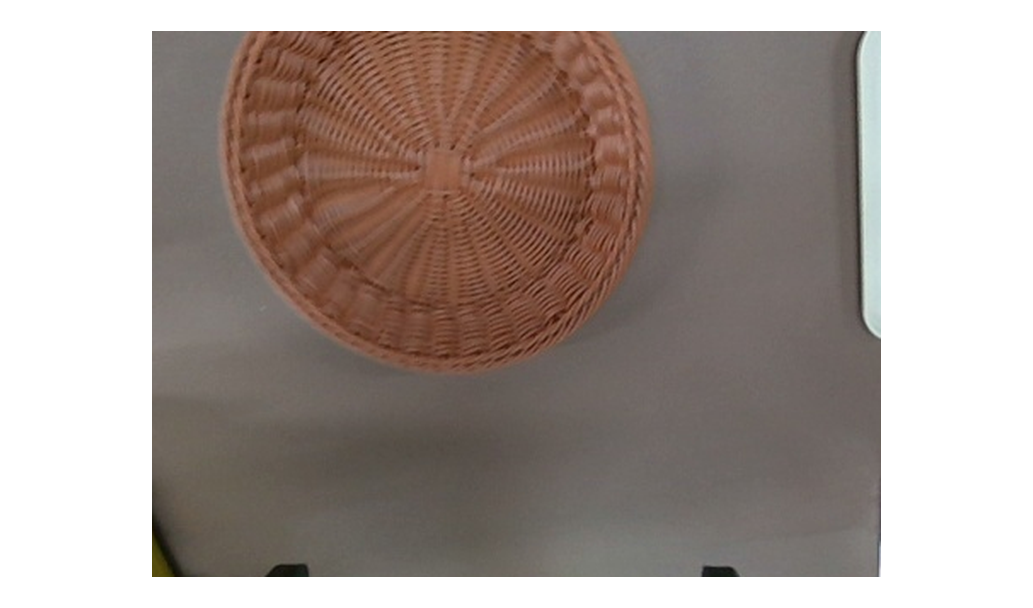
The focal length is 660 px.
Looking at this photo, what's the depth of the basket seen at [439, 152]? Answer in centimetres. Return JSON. {"value_cm": 48.3}
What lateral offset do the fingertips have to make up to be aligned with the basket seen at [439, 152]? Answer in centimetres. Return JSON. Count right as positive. {"right_cm": -7.5}
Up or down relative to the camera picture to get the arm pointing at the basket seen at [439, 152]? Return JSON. {"value": "up"}
